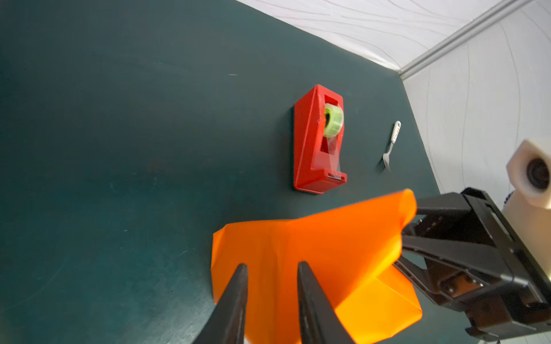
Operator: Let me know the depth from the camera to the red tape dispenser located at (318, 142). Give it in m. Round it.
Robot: 0.29m
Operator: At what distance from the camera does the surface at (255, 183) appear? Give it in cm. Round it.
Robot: 28cm
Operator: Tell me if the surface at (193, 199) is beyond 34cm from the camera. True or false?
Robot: false
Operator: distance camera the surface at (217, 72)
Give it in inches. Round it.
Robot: 12in
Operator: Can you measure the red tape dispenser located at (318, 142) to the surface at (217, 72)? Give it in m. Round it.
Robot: 0.18m
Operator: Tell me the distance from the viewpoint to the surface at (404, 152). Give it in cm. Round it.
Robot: 52cm
